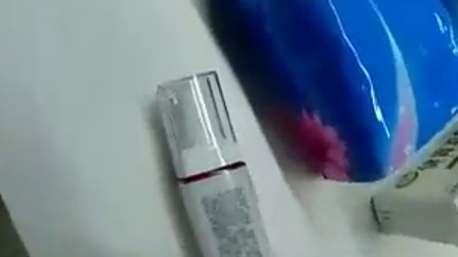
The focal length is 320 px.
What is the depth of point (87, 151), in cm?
14.0
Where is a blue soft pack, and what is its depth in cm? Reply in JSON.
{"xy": [332, 22], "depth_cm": 11.6}
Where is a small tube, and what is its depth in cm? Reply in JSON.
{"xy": [207, 158], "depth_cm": 12.4}
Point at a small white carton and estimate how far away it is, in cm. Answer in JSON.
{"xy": [437, 203], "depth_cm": 13.2}
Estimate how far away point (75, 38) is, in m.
0.141
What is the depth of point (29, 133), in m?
0.131
